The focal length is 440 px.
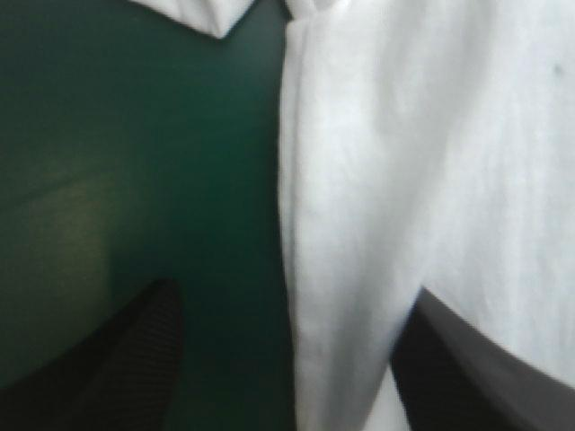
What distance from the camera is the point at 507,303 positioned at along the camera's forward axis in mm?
126

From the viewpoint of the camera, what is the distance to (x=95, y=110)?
11.3 cm

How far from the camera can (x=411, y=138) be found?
11.6 cm

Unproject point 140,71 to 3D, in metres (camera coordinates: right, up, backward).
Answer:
(-0.036, 0.030, -0.112)

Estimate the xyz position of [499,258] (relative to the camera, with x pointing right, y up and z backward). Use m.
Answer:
(0.059, -0.018, -0.124)

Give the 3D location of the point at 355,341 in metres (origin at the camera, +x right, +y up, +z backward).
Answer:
(0.018, -0.039, -0.116)

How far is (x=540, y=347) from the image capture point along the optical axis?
129 mm

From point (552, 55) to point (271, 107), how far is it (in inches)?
2.85

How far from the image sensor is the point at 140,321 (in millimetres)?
92

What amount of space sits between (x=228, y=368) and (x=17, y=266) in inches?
2.52

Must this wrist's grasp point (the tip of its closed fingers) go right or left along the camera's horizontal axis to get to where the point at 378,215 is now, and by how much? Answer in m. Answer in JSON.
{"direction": "right", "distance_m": 0.023}

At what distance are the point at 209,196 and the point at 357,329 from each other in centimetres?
5.2

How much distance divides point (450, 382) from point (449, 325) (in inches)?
0.49

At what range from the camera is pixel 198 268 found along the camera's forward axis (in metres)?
0.12

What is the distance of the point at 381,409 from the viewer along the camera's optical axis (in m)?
0.12

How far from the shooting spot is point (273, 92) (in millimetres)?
113

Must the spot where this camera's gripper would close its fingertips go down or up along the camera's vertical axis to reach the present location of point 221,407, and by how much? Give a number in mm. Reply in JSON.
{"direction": "down", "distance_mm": 31}

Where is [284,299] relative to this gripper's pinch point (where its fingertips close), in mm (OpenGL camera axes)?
(-2, 2, -5)

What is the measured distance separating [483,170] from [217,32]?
0.08 meters

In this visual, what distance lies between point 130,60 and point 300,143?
1.85 inches

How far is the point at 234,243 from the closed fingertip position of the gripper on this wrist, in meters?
0.02

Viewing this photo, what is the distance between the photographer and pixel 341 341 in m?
0.12
